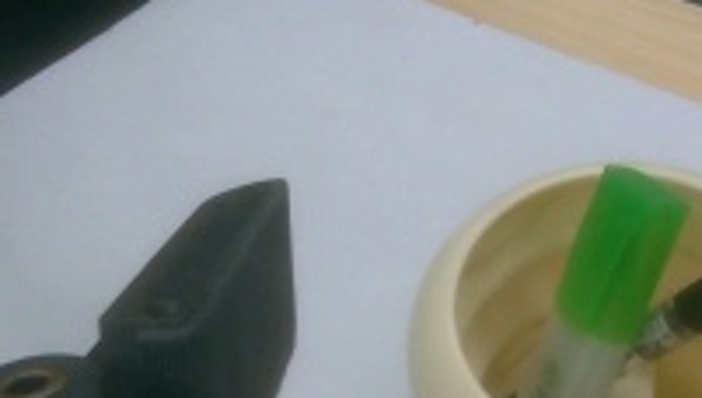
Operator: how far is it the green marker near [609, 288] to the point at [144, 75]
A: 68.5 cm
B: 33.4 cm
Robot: B
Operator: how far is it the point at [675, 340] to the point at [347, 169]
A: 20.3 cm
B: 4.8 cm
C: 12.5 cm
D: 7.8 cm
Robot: A
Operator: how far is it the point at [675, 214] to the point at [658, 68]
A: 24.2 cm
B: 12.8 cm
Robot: A
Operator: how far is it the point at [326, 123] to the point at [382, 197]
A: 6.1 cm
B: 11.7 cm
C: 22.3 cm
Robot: A
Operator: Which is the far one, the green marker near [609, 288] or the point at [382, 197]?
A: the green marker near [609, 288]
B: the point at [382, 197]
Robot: B
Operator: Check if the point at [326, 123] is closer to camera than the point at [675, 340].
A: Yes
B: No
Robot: B
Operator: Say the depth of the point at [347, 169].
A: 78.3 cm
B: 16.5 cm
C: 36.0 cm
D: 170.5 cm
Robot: C
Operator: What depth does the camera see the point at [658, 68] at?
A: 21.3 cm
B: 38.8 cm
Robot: B
